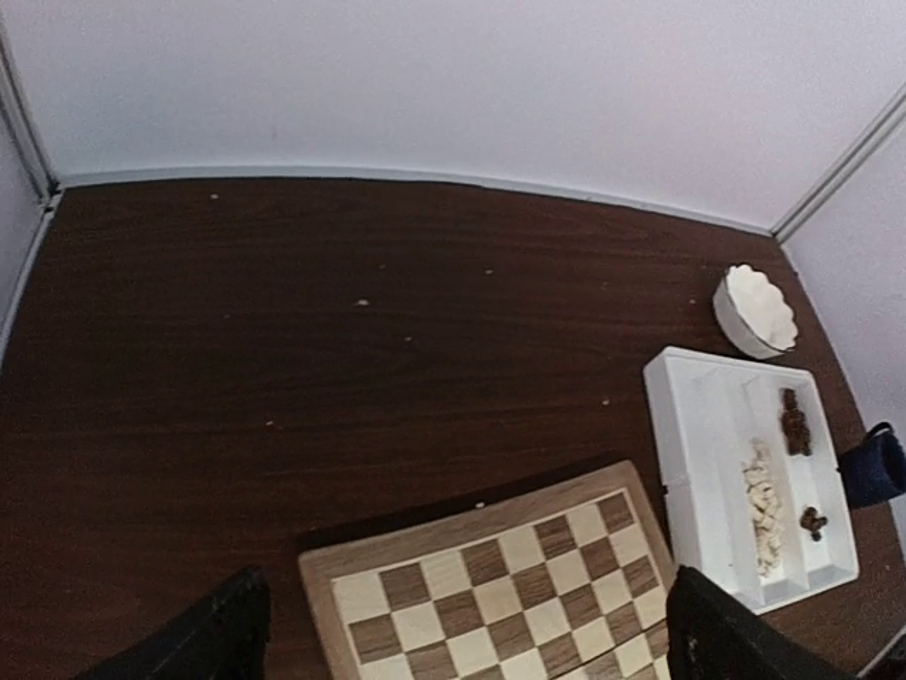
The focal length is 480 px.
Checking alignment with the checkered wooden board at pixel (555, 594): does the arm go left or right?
right
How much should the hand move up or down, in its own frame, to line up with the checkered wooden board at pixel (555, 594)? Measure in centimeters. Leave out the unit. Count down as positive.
21.3
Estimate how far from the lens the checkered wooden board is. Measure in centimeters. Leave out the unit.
32.4
